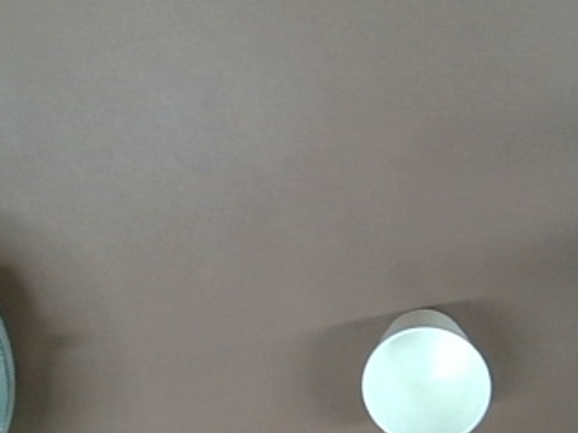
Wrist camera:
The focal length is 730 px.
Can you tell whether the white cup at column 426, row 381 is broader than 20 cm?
No.
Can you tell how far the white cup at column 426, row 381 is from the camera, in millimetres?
Close to 446 mm.
